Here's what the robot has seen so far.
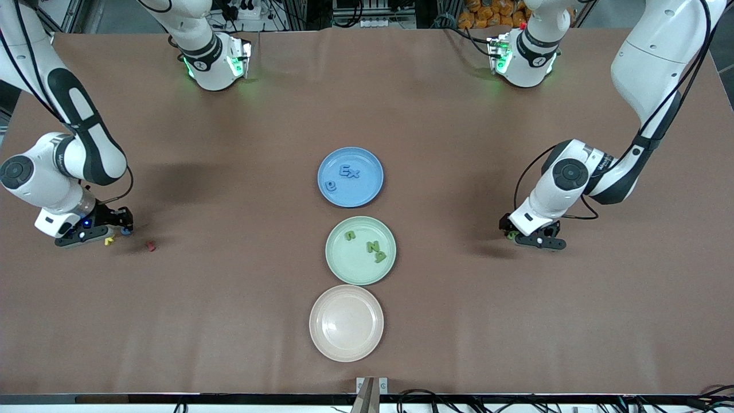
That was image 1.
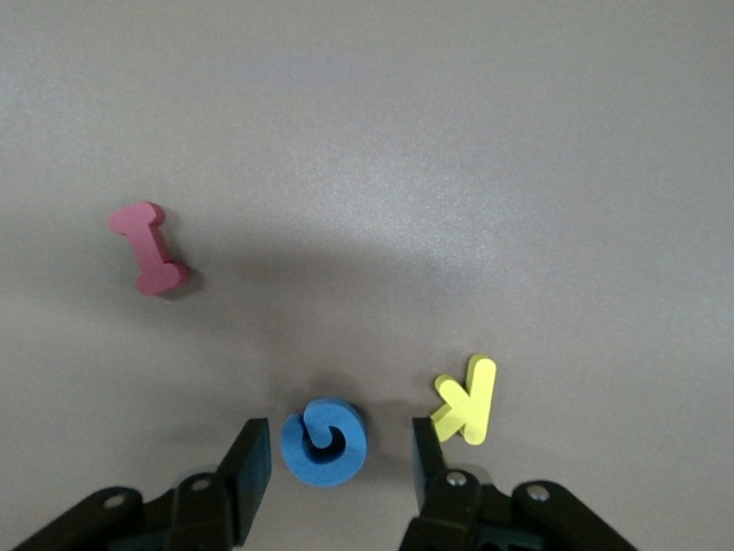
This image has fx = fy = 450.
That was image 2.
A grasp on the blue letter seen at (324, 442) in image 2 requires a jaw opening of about 32 mm.
